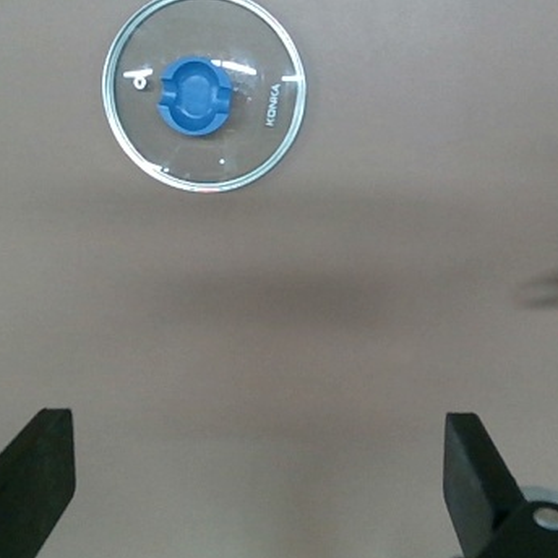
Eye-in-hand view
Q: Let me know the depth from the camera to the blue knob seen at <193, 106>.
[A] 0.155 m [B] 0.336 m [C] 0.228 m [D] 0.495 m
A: [D]
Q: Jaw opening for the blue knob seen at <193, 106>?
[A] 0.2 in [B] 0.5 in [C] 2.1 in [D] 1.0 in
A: [C]
